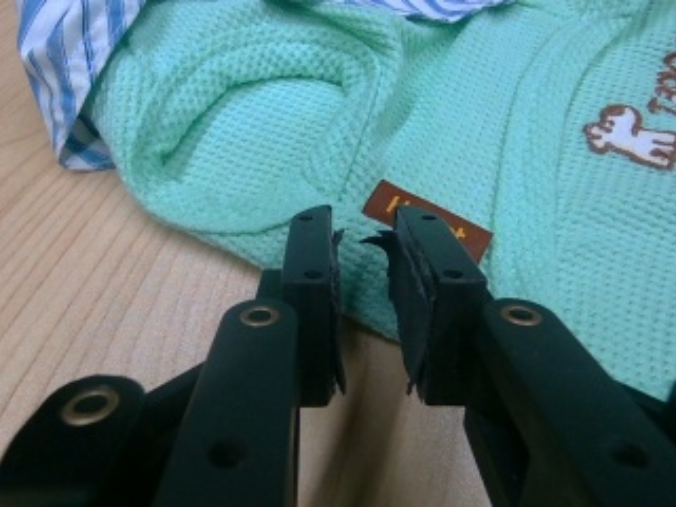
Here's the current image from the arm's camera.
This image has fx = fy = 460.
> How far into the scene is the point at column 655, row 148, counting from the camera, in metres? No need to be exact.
0.13 m
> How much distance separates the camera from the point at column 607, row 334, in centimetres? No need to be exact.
10 cm
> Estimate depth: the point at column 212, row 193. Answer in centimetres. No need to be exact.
12 cm
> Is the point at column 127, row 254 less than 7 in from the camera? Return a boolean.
true
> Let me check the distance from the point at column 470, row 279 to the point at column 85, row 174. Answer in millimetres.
114 mm
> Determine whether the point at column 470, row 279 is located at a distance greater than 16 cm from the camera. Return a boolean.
false
